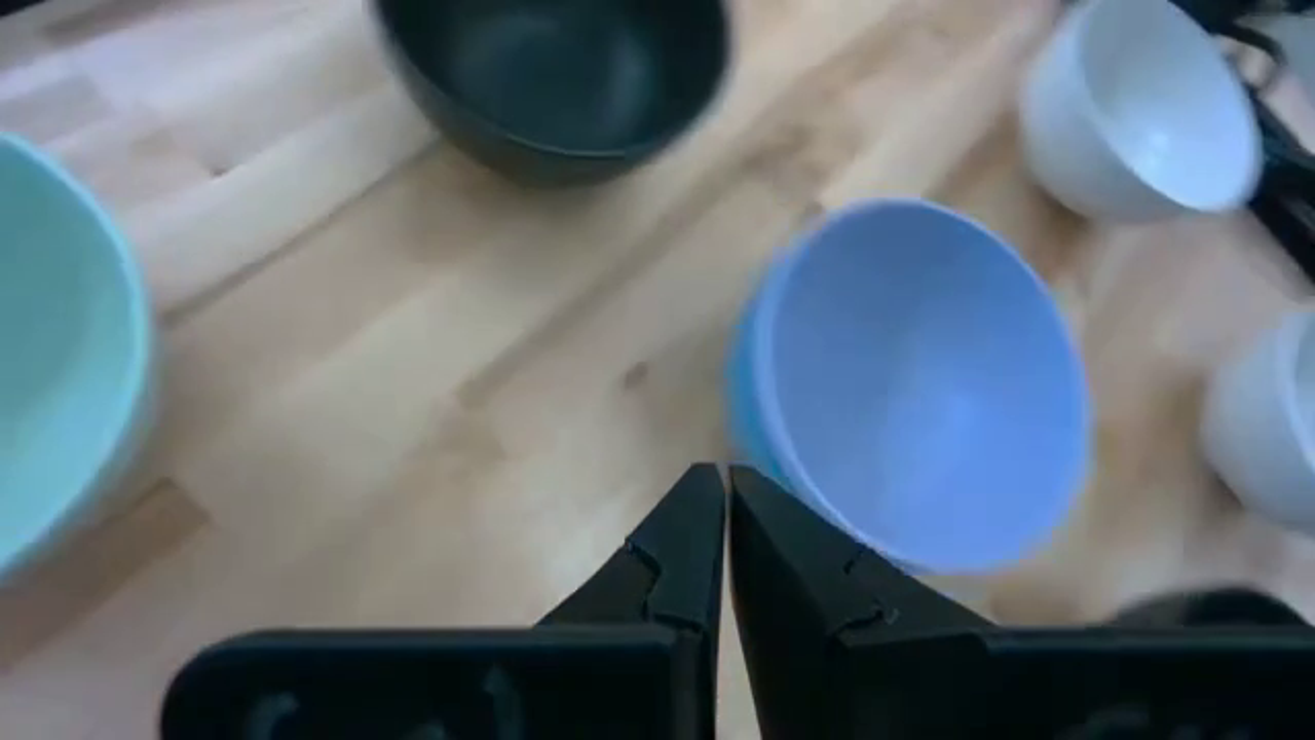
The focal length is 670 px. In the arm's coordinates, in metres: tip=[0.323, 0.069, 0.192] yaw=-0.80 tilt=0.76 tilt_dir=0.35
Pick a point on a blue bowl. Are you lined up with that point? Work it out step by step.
Blue bowl: pixel (907, 383)
Spot straight below the gripper: (524, 558)
Error right in the image ≈ 0.176 m
Error up in the image ≈ 0.086 m
Image right, in the arm's axes = (cos(yaw), sin(yaw)) = (cos(-0.80), sin(-0.80)) = (0.697, -0.717)
Image up, in the arm's axes = (-sin(yaw), cos(yaw)) = (0.717, 0.697)
Move = error right × image right + error up × image up = 0.176 × (0.697, -0.717) + 0.086 × (0.717, 0.697) = (0.184, -0.066) m
Target = tip + move = (0.323, 0.069) + (0.184, -0.066) = (0.507, 0.003) m
Distance to move = √(0.184² + (-0.066)²) = 0.195 m
Lined up (within 0.02 m)? 0.195 ≥ 0.02, so no
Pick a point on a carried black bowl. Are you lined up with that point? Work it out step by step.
Carried black bowl: pixel (564, 83)
Spot straight below the gripper: (524, 558)
Error right in the image ≈ -0.001 m
Error up in the image ≈ 0.221 m
Image right, in the arm's axes = (cos(yaw), sin(yaw)) = (cos(-0.80), sin(-0.80)) = (0.697, -0.717)
Image up, in the arm's axes = (-sin(yaw), cos(yaw)) = (0.717, 0.697)
Move = error right × image right + error up × image up = -0.001 × (0.697, -0.717) + 0.221 × (0.717, 0.697) = (0.158, 0.155) m
Target = tip + move = (0.323, 0.069) + (0.158, 0.155) = (0.481, 0.224) m
Distance to move = √(0.158² + 0.155²) = 0.221 m
Lined up (within 0.02 m)? 0.221 ≥ 0.02, so no
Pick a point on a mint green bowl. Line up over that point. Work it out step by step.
Mint green bowl: pixel (74, 305)
Spot straight below the gripper: (524, 558)
Error right in the image ≈ -0.163 m
Error up in the image ≈ 0.078 m
Image right, in the arm's axes = (cos(yaw), sin(yaw)) = (cos(-0.80), sin(-0.80)) = (0.697, -0.717)
Image up, in the arm's axes = (-sin(yaw), cos(yaw)) = (0.717, 0.697)
Move = error right × image right + error up × image up = -0.163 × (0.697, -0.717) + 0.078 × (0.717, 0.697) = (-0.058, 0.171) m
Target = tip + move = (0.323, 0.069) + (-0.058, 0.171) = (0.265, 0.240) m
Distance to move = √((-0.058)² + 0.171²) = 0.181 m
Already lined up (within 0.02 m)? 0.181 ≥ 0.02, so no
